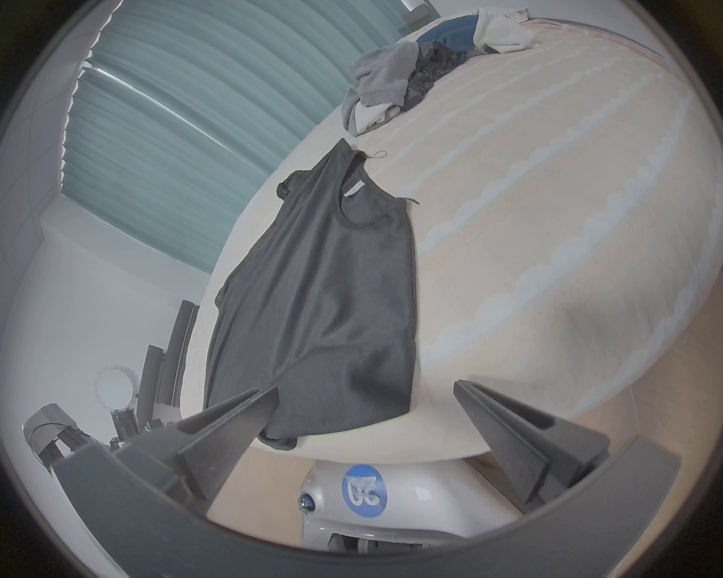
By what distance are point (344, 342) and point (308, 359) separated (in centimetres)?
4.7

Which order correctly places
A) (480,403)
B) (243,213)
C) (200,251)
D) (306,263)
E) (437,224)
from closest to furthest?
(480,403), (437,224), (306,263), (243,213), (200,251)

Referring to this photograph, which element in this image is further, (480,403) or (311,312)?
(311,312)

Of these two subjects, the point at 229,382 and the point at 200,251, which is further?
the point at 200,251

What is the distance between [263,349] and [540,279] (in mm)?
302

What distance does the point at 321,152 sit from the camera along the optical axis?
48.3 cm

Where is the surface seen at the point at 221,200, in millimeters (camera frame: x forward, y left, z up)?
(1499, 1321, 842)

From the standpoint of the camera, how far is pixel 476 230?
12.5 cm

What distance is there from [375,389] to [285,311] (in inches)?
6.39

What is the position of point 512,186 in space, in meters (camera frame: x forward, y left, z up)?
(0.115, -0.116, 0.079)

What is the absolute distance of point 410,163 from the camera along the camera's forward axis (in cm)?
20.5

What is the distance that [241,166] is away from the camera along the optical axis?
131.1cm

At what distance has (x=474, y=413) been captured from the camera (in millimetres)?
70

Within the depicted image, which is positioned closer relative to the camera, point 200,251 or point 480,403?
point 480,403

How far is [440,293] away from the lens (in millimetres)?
127

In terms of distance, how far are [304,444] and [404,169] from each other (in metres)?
0.314

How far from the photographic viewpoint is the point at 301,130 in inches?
46.94

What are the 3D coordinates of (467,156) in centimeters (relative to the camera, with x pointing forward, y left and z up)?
(15.3, -10.4, 12.9)

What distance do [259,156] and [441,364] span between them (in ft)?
6.060

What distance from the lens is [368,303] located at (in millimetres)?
159

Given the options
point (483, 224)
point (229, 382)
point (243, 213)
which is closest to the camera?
point (483, 224)

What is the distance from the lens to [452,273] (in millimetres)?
127

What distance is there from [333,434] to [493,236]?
193 mm
